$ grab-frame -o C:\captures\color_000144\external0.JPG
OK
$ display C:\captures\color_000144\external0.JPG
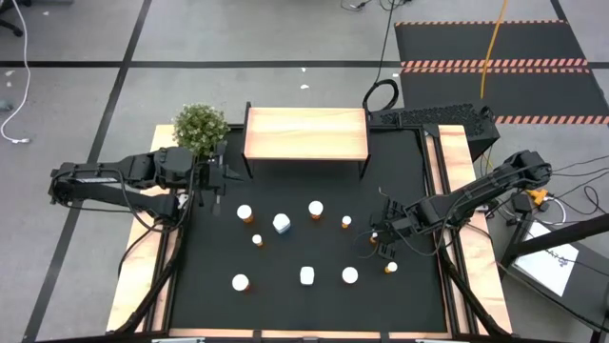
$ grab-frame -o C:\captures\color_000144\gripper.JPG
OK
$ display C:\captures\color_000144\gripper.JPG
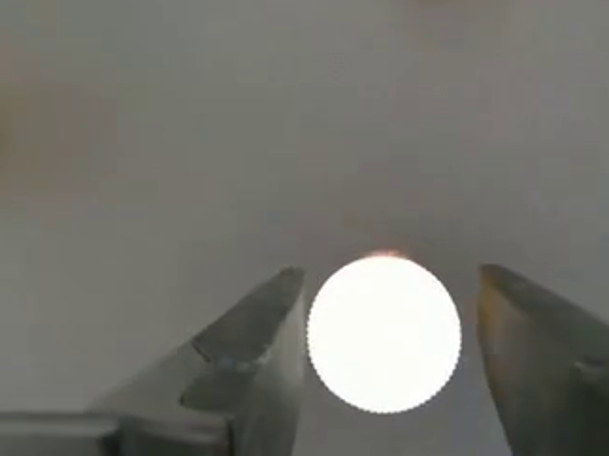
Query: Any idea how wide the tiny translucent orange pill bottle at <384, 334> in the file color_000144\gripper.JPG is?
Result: 3 centimeters
